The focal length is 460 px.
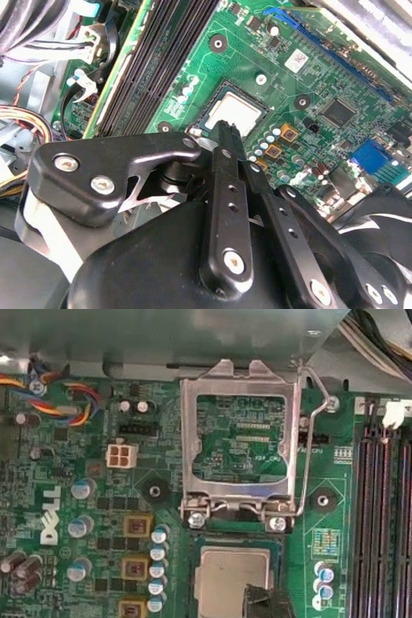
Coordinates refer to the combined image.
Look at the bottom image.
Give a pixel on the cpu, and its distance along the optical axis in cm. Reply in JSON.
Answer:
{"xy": [232, 583], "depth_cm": 20.2}

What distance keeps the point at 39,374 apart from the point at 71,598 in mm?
103

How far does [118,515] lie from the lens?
0.212 m

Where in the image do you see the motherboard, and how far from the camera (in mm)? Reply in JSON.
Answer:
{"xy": [167, 448], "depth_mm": 209}

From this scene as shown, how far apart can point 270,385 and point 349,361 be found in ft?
0.185

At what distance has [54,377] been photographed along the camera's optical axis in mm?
188

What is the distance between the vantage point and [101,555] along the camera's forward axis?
0.699 feet

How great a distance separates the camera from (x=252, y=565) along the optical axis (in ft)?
0.661

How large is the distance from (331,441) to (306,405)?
0.020 meters

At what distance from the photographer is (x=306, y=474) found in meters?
0.197

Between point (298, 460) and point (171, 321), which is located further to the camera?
point (298, 460)

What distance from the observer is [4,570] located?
0.671 feet

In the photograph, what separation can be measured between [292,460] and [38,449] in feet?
0.360

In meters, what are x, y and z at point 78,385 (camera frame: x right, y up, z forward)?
(-0.050, 0.031, 0.182)

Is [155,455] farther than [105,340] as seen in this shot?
Yes

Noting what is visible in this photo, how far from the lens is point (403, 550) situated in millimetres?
196

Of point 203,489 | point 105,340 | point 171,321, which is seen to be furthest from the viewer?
point 203,489

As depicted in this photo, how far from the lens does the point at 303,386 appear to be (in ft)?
0.694

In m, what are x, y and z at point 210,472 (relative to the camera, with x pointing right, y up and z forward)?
(0.002, -0.004, 0.208)
